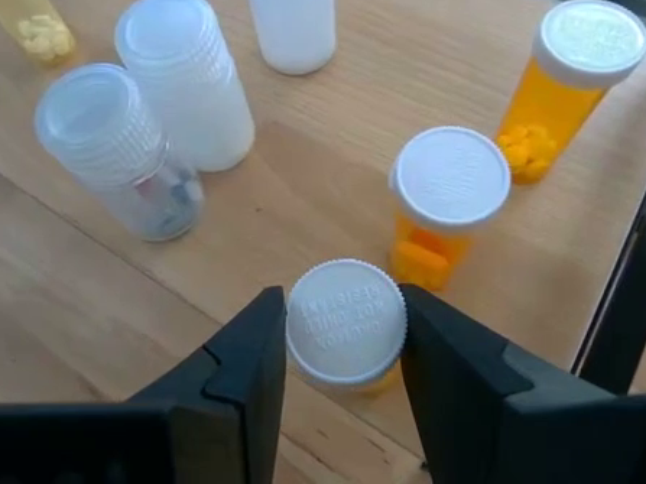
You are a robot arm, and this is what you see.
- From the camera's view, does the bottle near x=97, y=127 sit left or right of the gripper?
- Left
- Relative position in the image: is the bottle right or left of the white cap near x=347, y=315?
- Left
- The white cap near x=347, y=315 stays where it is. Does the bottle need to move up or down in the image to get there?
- Down
